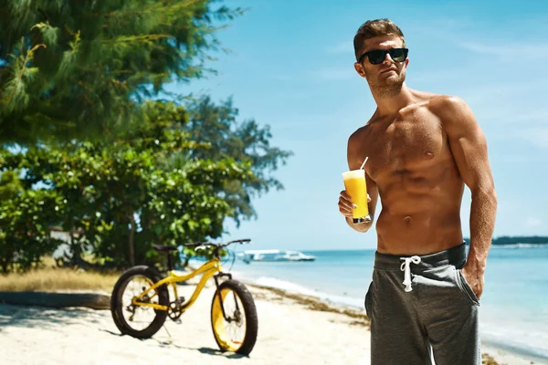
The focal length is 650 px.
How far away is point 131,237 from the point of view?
16.5m

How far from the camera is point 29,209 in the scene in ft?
52.1

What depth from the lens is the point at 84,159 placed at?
15.7 metres

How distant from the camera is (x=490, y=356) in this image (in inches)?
383

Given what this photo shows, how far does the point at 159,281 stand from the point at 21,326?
186cm

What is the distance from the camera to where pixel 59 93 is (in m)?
9.73

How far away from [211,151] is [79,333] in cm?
3036

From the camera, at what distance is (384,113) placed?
3260 millimetres

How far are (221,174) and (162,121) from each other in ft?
7.71

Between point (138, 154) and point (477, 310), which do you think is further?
point (138, 154)

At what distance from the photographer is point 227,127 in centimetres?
4075

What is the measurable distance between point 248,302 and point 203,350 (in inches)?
37.7

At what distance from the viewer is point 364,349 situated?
8.61 metres

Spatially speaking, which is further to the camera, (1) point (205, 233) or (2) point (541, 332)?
(1) point (205, 233)

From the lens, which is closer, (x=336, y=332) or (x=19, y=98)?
(x=19, y=98)

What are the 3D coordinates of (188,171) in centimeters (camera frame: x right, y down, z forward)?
(-227, -30, 1734)

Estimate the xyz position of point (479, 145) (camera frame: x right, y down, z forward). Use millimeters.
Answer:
(903, -163, 2879)

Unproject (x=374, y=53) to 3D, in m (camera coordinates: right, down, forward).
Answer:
(0.47, -0.60, 3.05)

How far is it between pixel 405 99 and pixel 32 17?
7.31 meters

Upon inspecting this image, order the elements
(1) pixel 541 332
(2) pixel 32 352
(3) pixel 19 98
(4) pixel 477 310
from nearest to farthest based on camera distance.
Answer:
(4) pixel 477 310, (2) pixel 32 352, (3) pixel 19 98, (1) pixel 541 332

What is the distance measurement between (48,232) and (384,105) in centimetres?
1476

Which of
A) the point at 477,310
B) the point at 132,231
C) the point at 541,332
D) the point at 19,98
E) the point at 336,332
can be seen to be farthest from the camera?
the point at 132,231

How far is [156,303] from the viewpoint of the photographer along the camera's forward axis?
8.41 m
